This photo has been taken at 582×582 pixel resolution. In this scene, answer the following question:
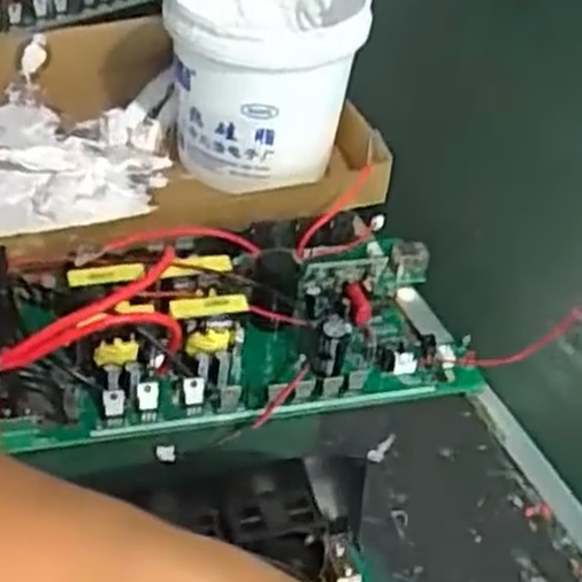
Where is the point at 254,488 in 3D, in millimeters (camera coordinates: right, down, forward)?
(-15, 81, 367)

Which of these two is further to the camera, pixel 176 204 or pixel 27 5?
pixel 27 5

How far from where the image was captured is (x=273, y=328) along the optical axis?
0.501m

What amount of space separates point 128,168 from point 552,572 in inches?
14.38

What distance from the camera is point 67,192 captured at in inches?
22.50

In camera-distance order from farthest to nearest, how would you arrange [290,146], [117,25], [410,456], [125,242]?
[117,25], [290,146], [125,242], [410,456]

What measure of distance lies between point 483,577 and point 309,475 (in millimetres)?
109

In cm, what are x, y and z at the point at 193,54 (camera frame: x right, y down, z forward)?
(-5.9, -14.1, 54.3)

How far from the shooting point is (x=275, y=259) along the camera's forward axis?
0.497 meters

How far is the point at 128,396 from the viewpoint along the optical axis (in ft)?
1.473

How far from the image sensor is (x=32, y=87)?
0.675 m

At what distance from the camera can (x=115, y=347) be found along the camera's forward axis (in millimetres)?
451

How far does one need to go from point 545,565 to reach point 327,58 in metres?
0.302

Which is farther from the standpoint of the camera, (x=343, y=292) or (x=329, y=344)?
(x=343, y=292)

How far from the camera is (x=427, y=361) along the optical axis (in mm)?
499

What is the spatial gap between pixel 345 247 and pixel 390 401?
0.388 ft

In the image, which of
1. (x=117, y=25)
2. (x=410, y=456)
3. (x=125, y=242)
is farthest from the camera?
(x=117, y=25)

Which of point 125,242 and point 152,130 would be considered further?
point 152,130

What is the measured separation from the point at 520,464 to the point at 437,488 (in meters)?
0.048

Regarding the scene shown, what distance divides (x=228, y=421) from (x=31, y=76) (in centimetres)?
36.1

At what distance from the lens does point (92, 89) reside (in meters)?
0.688

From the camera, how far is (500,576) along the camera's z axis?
16.30 inches

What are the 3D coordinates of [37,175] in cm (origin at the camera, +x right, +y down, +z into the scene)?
(-16.9, -7.7, 59.2)
